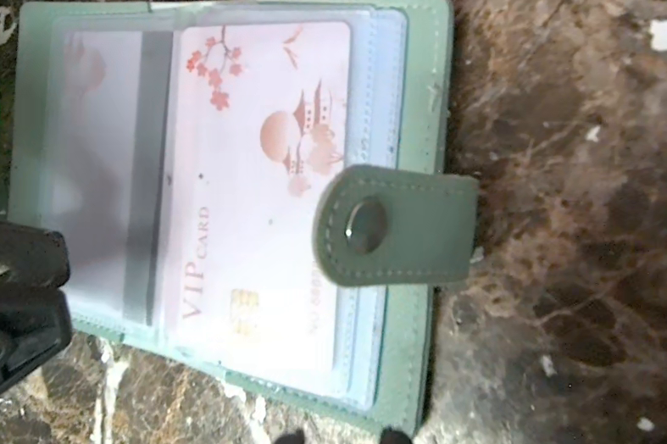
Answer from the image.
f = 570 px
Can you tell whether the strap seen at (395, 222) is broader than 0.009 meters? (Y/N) Y
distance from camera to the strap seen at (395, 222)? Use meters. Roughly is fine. 0.11 meters
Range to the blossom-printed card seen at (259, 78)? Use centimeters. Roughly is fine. 16 centimeters
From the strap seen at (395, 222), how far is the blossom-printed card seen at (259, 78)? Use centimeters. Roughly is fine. 7 centimeters
